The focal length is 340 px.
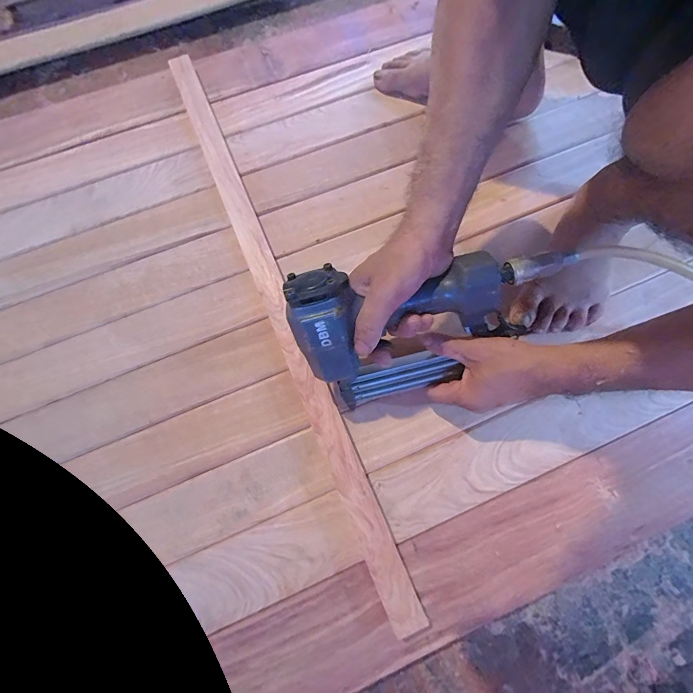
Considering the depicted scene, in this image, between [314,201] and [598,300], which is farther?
[314,201]

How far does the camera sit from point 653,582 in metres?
0.389

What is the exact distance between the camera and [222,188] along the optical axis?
48.9 centimetres

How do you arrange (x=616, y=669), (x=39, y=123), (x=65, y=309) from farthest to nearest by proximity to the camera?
(x=39, y=123)
(x=65, y=309)
(x=616, y=669)

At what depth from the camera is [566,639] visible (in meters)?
0.372

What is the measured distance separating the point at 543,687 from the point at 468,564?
14.7 centimetres

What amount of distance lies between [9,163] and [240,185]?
0.359m

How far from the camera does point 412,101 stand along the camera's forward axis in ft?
1.782

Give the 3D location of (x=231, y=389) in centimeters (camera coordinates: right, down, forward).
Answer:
(-14.3, 5.4, 42.6)

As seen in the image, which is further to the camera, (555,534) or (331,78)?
(331,78)

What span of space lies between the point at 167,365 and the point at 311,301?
0.811ft

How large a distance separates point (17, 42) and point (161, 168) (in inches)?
13.98

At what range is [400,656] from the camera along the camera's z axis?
34.5 cm

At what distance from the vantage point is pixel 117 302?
45.8 cm

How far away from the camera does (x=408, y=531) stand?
0.377 metres

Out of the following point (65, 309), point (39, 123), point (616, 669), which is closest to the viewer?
point (616, 669)

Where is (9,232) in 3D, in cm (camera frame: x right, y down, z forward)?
(-48.0, -16.3, 48.7)

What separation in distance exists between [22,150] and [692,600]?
3.496 ft

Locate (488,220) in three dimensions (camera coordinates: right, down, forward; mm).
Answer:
(207, -183, 497)

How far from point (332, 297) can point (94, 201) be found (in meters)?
0.444

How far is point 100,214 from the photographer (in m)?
0.495

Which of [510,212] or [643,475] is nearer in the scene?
[643,475]

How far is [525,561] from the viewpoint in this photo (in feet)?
1.213
